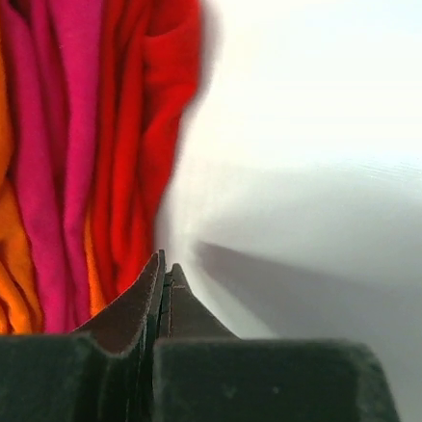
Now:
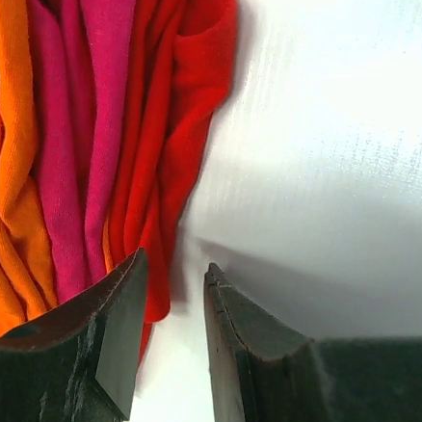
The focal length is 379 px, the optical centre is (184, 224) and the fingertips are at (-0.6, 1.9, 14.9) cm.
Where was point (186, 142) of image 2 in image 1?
[160, 139]
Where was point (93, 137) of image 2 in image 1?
[68, 137]
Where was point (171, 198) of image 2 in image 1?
[149, 195]
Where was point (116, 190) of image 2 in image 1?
[95, 189]
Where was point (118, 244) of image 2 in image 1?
[102, 243]
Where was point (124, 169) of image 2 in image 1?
[101, 168]
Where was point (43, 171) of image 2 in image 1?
[20, 172]
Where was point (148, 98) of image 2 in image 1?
[121, 98]
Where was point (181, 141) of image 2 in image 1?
[155, 138]
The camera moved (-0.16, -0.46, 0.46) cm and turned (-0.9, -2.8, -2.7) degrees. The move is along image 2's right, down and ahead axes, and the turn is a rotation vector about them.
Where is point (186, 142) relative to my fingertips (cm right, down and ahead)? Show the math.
In image 1: (160, 139)
Lens distortion: small
Without the rotation = (160, 139) rotated by (0.9, 2.8, 2.7) degrees = (183, 132)
Shift in y = 132 - 142 = -10 px
Pixels from centre = 132 - 224 = -92 px
Depth = (focal length * move down - pixels from centre * move ahead) / shift = (379 * (-0.46) - (-92) * 0.46) / (-10) = (-174.34 - (-42.32)) / (-10) = -132.02 / (-10) = 13.2 cm
Right of the camera = (x - centre x) * depth / focal length = (186 - 184) * 13.2 / 379 = 0.1 cm
Down from the camera = (y - centre y) * depth / focal length = (142 - 224) * 13.2 / 379 = -2.9 cm
Offset = (right, down, depth) - fingertips = (0.1, -2.9, 13.2) - (-0.6, 1.9, 14.9) = (0.7, -4.8, -1.7) cm
If I closed now, would that point be between the fingertips? no
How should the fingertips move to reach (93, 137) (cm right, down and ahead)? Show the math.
In image 1: (68, 137)
Lens distortion: small
Without the rotation = (68, 137) rotated by (0.9, 2.8, 2.7) degrees = (92, 127)
Shift in y = 127 - 137 = -10 px
Pixels from centre = 127 - 224 = -97 px
Depth = (focal length * move down - pixels from centre * move ahead) / shift = (379 * (-0.46) - (-97) * 0.46) / (-10) = (-174.34 - (-44.62)) / (-10) = -129.72 / (-10) = 13.0 cm
Right of the camera = (x - centre x) * depth / focal length = (93 - 184) * 13.0 / 379 = -3.1 cm
Down from the camera = (y - centre y) * depth / focal length = (137 - 224) * 13.0 / 379 = -3.0 cm
Offset = (right, down, depth) - fingertips = (-3.1, -3.0, 13.0) - (-0.6, 1.9, 14.9) = (-2.5, -4.9, -1.9) cm
If I closed now, would that point be between the fingertips? no
